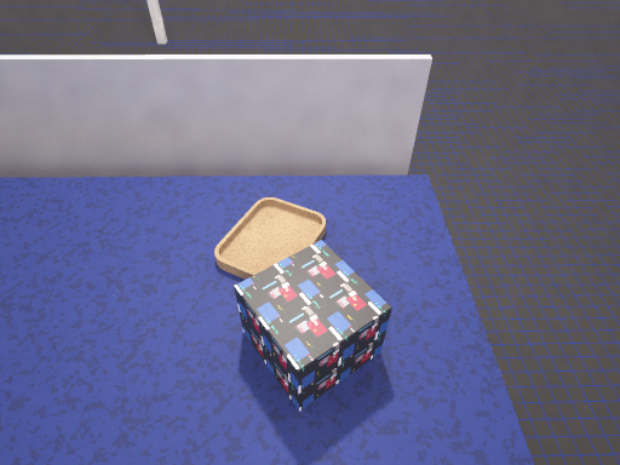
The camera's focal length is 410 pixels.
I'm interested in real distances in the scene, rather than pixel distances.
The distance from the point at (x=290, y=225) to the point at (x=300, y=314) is 25 centimeters.
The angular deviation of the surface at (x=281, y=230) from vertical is 90 deg.
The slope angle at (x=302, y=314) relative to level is 0 deg.
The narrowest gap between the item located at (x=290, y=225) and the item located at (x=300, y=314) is 3 centimeters.
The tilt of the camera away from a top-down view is 45 deg.
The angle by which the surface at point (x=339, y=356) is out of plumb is 0 deg.
